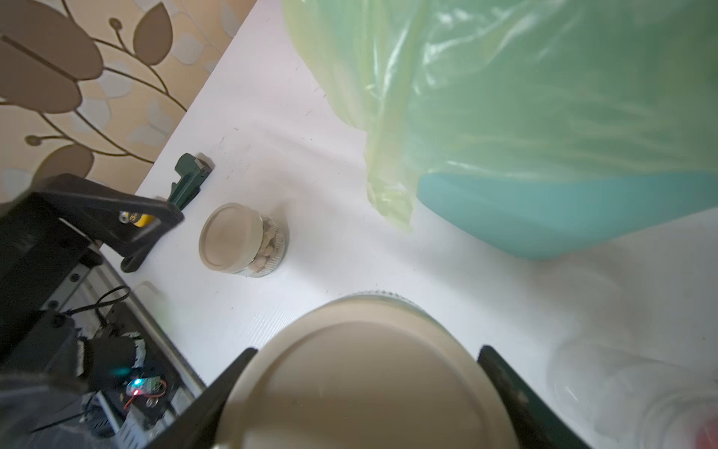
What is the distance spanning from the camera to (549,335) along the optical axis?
235 mm

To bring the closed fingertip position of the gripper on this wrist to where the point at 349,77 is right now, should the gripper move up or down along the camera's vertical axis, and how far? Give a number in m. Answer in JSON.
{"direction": "up", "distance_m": 0.093}

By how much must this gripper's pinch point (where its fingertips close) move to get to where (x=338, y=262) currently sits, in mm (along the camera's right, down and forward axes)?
(-35, 0, 229)

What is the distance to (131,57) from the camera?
0.484 metres

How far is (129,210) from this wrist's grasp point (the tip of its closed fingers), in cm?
20.7

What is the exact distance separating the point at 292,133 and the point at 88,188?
0.274 metres

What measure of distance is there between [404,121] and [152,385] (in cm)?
46.1

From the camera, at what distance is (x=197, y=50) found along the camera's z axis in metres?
0.564

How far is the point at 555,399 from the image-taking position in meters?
0.221

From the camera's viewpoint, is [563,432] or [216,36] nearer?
[563,432]

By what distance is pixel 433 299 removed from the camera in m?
0.276

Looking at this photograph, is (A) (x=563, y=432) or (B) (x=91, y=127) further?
(B) (x=91, y=127)

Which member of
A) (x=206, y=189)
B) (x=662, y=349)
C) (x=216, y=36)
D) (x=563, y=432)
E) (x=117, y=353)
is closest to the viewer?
(x=563, y=432)

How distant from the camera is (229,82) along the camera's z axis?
1.686 feet

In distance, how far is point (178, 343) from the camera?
371 mm

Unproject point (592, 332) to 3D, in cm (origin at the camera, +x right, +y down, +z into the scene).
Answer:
(20.4, 9.5, 22.6)

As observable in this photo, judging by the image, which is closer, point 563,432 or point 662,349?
point 563,432

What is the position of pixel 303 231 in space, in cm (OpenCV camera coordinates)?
(-8.6, 1.6, 35.4)

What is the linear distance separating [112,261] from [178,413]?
31.3cm

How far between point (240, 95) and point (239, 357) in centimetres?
52.4

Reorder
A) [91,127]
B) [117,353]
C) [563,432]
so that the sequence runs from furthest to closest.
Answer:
[91,127], [117,353], [563,432]

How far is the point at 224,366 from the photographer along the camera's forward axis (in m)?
0.335

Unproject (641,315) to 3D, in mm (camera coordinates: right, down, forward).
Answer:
(241, 78, 218)

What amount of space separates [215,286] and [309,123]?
276mm

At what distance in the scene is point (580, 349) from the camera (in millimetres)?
225

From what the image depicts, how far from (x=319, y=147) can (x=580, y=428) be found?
408 mm

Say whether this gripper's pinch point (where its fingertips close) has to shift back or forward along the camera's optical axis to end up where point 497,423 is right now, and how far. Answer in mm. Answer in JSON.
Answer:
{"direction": "back", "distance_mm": 24}
